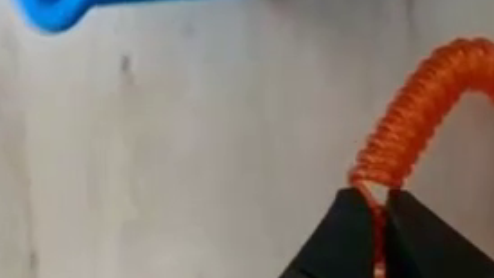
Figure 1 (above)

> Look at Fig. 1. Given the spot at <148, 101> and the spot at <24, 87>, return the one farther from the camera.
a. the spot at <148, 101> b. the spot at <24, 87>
b
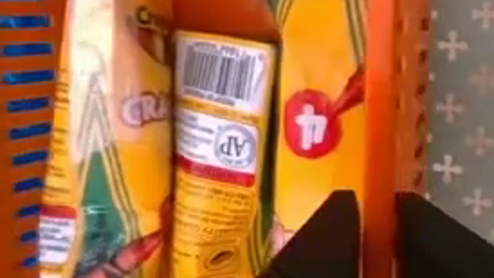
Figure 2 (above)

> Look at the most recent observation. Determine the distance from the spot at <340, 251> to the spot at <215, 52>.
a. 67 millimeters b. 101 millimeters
b
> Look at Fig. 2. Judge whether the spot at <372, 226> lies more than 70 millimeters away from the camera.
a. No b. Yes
b
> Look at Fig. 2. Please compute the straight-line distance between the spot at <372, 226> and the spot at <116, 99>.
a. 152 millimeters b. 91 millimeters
b
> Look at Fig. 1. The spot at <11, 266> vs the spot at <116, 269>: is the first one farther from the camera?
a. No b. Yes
b
